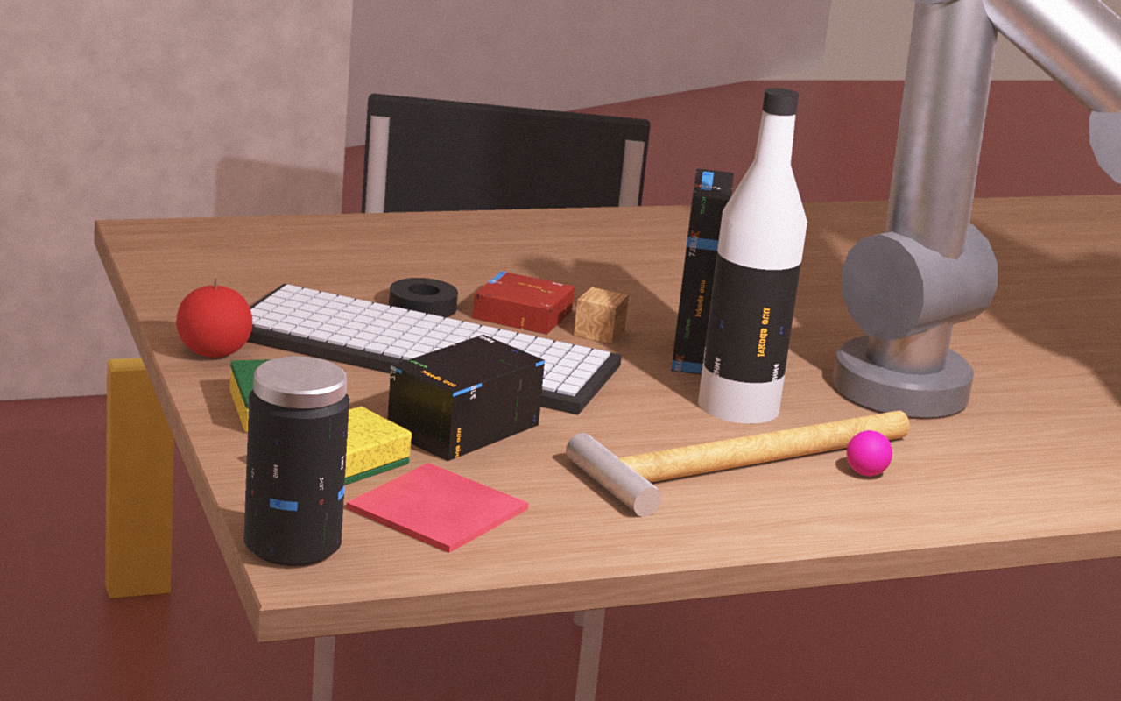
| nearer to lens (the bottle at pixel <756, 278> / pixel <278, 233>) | The bottle at pixel <756, 278> |
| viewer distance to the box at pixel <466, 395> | 169 cm |
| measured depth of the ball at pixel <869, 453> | 173 cm |
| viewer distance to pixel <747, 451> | 173 cm |
